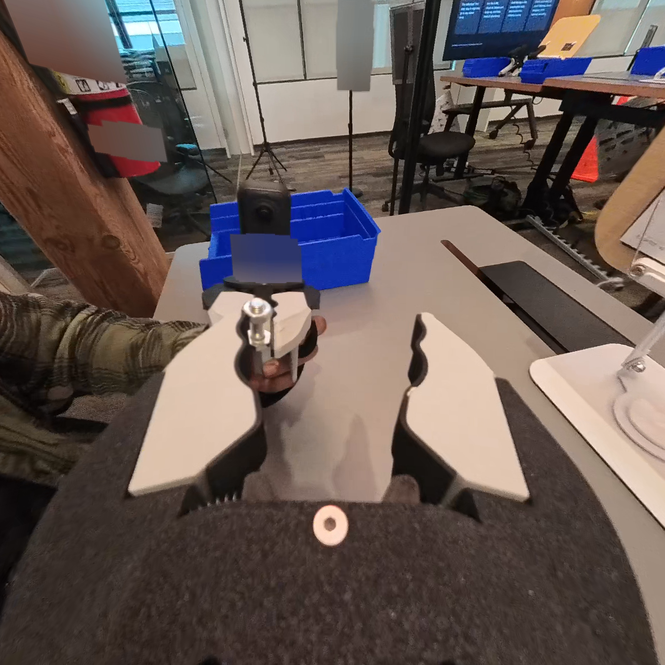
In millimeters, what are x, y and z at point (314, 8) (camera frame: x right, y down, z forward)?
(-232, -4131, 3560)

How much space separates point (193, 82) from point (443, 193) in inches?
138.04

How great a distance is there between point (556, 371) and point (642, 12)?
7698mm

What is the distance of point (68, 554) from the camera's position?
4.8cm

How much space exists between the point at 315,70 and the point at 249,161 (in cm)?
160.5

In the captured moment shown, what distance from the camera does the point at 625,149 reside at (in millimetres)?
1942

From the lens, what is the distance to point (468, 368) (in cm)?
9.1

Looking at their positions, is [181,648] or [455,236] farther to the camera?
[455,236]

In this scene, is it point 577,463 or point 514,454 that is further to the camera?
point 577,463

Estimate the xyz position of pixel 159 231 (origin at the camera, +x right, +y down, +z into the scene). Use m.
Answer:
(-1.455, -0.848, 2.352)

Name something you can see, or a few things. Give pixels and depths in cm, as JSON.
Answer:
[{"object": "blue bin", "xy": [334, 251], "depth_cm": 44.9}, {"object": "bolt", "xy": [259, 329], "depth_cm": 15.2}, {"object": "grey table", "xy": [414, 259], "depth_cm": 57.1}]

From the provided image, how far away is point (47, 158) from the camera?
20.12 inches

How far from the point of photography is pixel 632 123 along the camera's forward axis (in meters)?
1.30

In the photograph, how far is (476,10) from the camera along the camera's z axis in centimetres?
287.8

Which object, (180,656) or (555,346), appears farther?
(555,346)

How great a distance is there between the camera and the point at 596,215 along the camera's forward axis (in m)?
2.30

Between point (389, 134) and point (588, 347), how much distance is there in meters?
5.45

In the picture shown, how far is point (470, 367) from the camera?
9.2 cm
